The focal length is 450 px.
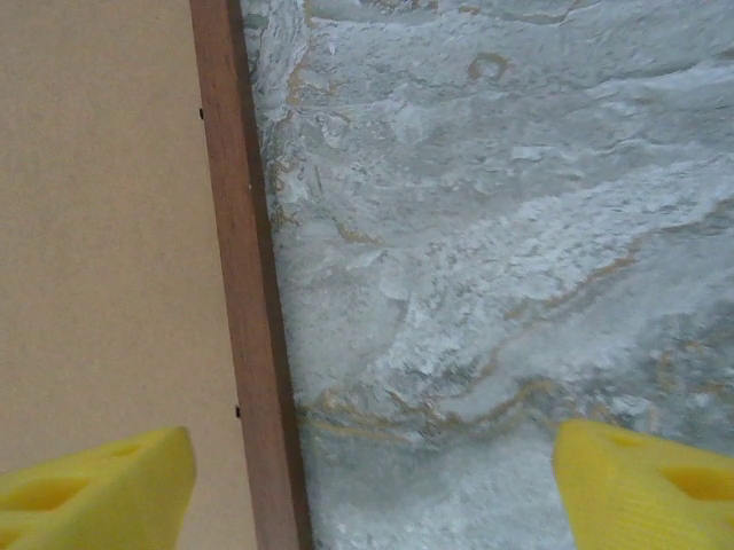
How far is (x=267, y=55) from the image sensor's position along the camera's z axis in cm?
18.0

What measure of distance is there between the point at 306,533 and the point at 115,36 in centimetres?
21.6

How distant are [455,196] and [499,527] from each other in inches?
4.68

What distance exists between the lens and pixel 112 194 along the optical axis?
0.185 metres

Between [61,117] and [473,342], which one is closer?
[473,342]

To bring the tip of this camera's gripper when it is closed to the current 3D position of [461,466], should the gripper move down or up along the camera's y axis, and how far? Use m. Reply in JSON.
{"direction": "down", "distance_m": 0.033}

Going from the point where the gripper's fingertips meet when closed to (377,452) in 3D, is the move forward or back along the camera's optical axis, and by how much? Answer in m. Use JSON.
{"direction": "forward", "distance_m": 0.070}

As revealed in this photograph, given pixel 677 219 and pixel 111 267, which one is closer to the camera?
pixel 677 219

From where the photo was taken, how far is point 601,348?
155 millimetres

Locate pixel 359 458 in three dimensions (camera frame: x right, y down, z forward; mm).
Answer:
(-3, 67, 164)

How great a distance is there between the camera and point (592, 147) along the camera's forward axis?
0.161 m

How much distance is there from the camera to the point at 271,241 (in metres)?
0.173

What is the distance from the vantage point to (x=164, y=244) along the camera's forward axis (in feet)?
0.591

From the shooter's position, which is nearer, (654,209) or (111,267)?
(654,209)

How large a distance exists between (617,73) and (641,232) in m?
0.059

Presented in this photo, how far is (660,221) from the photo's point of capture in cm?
15.6

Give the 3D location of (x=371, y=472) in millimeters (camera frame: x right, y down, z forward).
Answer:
(1, 72, 163)

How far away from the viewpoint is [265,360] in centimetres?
15.9

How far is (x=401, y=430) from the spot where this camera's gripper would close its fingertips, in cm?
7.3

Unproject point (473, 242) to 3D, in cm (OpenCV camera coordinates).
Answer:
(3.8, -1.2, 16.4)

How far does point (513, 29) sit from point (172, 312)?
17.1 cm

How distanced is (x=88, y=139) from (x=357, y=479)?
0.177m

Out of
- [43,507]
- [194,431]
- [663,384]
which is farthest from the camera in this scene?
[194,431]

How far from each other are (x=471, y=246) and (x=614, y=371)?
2.57 inches

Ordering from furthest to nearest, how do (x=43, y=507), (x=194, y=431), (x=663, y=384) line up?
(x=194, y=431) > (x=663, y=384) > (x=43, y=507)

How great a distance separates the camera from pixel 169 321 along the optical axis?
0.582 ft

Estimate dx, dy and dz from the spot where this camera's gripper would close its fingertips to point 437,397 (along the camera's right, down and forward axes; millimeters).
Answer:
(24, 9, 68)
